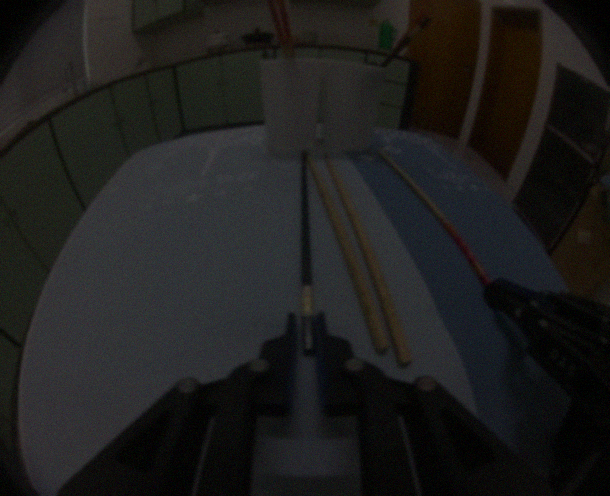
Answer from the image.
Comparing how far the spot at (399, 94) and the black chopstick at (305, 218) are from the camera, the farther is the spot at (399, 94).
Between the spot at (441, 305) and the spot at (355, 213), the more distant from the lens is the spot at (355, 213).
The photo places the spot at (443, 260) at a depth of 16.3 centimetres.
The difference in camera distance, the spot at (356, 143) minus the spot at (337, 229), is 10.5 centimetres.
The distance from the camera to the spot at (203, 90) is 156.3 centimetres.
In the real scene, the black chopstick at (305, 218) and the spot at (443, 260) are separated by 11.6 centimetres, point to point.
